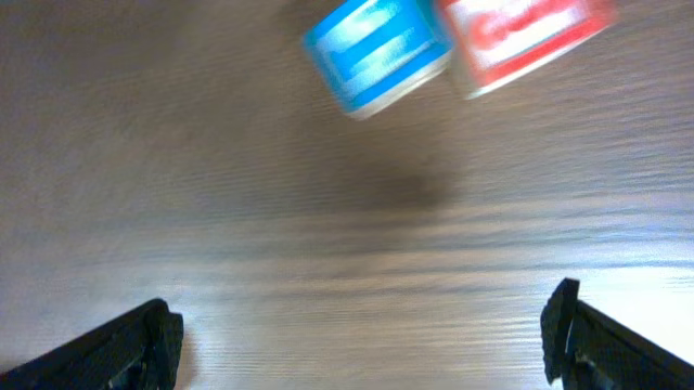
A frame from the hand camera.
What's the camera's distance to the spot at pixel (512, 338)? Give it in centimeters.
It's about 14.3 centimeters away.
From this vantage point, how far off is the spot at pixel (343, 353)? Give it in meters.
Close to 0.159 meters.
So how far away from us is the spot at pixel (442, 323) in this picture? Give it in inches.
Maybe 5.8 inches.
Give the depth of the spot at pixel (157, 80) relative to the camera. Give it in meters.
That's 0.156 meters.
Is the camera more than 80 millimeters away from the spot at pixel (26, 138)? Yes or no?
yes
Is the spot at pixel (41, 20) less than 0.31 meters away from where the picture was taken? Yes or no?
yes
